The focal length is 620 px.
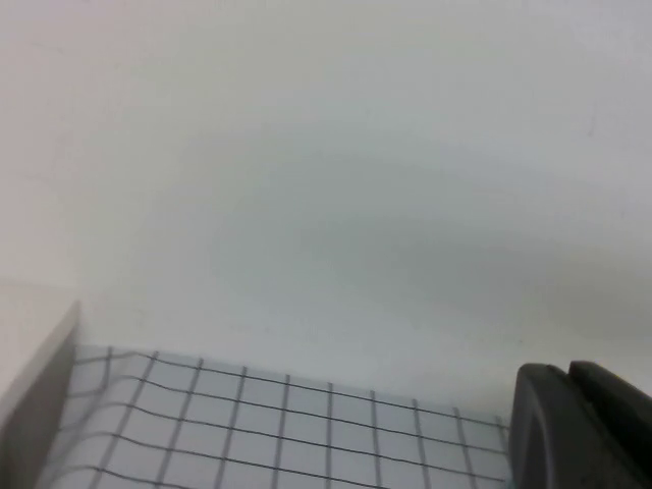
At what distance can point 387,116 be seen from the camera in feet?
1.97

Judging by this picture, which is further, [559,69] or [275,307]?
[275,307]

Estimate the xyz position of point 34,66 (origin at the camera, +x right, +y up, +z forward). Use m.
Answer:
(-0.276, 0.173, 0.585)

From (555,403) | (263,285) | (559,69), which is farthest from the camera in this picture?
(263,285)

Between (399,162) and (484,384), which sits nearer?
(399,162)

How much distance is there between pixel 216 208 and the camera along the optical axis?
0.64 metres

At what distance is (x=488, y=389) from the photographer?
2.417ft

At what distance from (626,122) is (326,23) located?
301 millimetres

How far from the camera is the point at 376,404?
2.377 feet

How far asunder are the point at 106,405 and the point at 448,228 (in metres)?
0.39

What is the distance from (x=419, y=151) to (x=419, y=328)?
0.21m

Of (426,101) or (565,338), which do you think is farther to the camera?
(565,338)

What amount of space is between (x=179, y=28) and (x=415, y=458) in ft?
1.60

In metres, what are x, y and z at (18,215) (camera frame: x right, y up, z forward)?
(-0.322, 0.037, 0.649)

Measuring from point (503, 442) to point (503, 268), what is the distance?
0.21 meters

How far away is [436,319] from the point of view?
697 mm

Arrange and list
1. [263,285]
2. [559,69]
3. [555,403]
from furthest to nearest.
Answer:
[263,285], [559,69], [555,403]

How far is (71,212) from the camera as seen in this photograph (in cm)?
64.7

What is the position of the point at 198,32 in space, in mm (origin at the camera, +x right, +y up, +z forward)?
(-120, 200, 570)

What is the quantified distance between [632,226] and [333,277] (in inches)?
12.36

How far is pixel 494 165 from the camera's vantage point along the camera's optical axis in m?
0.62

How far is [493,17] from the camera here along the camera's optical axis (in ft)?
1.84

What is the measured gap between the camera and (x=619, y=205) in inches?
25.03
